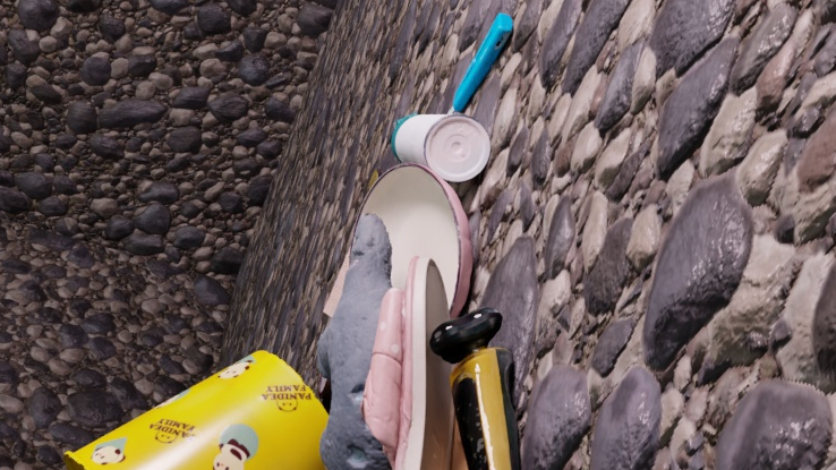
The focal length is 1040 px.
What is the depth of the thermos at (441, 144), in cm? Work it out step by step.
Edge pixels: (391, 148), (491, 148)
Actual size parallel to the image plane ~ 10.7 cm
Apparent size = 491 - 391 = 100 px
Distance = focal length * actual size / apparent size = 1040 * 10.7 / 100 = 111.3 cm
